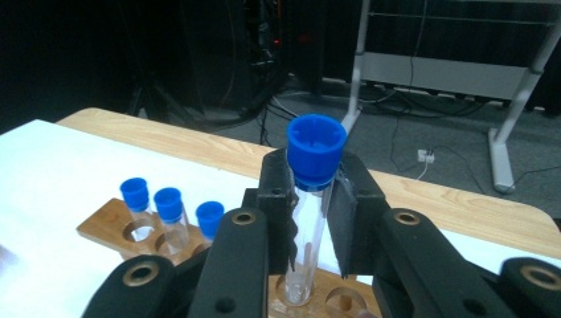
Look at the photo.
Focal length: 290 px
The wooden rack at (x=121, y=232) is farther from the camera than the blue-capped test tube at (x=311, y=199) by 5.1 inches.
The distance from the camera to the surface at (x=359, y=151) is 57.9 inches.
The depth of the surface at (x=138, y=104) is 59.0 inches.
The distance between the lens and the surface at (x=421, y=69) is 57.2 inches.
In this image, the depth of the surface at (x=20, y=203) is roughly 14.0 inches.
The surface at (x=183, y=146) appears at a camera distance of 18.8 inches.
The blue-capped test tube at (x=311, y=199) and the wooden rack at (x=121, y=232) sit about 7.2 inches from each other.
